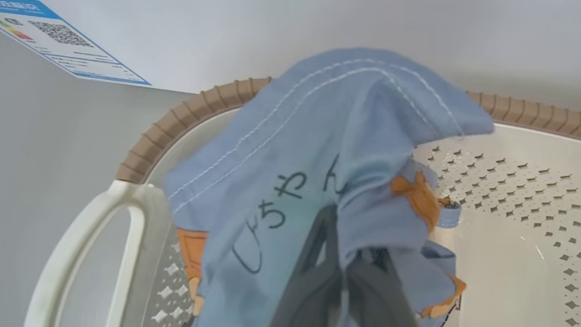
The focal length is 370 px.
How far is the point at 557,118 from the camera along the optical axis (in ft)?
0.472

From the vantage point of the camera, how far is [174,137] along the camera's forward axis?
172 mm

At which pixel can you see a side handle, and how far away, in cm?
(69, 278), 15.3 cm

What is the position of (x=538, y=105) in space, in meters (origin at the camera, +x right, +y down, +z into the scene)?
(0.108, -0.025, 0.147)

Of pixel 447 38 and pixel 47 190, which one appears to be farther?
pixel 47 190

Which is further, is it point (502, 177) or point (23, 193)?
point (23, 193)

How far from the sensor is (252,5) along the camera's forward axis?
0.156 m

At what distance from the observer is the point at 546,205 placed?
22.1 cm

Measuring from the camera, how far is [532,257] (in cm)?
24.6

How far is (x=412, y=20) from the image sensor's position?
5.56 inches

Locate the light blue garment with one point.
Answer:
(296, 180)

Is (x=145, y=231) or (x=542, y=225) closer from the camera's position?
(x=145, y=231)

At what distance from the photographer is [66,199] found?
1.063 feet

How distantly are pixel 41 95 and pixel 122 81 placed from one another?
3.87 inches

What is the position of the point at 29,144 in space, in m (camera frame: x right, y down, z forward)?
(-0.213, -0.016, 0.341)

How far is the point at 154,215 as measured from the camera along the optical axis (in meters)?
0.172

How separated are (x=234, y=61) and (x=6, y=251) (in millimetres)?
249

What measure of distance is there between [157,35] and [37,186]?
7.92 inches

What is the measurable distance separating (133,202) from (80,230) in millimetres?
20
